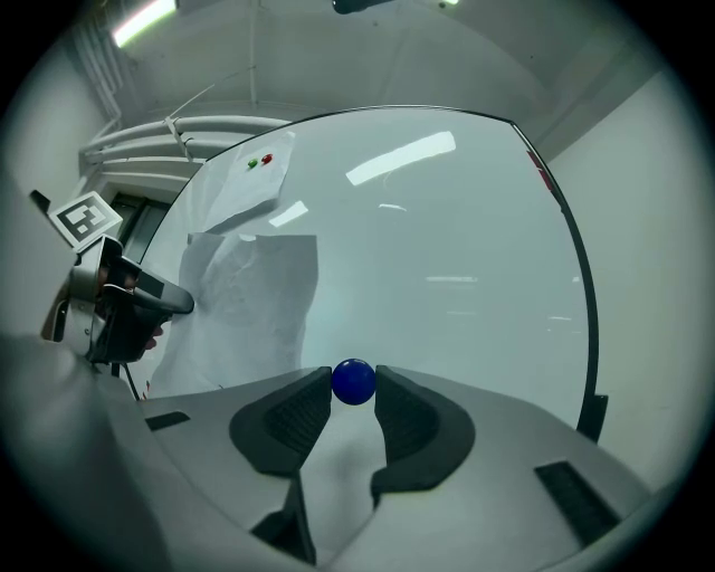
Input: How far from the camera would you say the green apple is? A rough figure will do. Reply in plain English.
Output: There isn't a green apple in this view.
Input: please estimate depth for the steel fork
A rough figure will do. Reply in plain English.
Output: I can't find the steel fork in this picture.
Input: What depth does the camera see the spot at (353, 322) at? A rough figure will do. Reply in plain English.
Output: Maybe 0.15 m.
